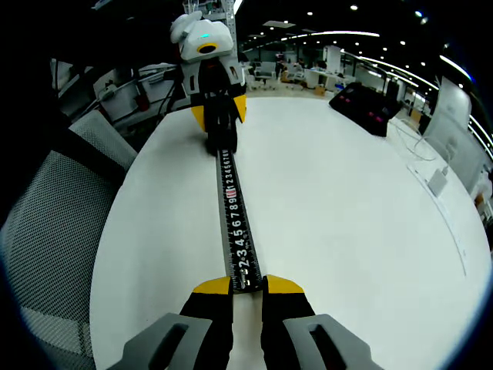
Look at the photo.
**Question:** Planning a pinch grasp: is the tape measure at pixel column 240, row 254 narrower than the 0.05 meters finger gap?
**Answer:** Yes.

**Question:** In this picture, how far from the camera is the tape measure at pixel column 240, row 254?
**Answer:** Approximately 0.130 meters.

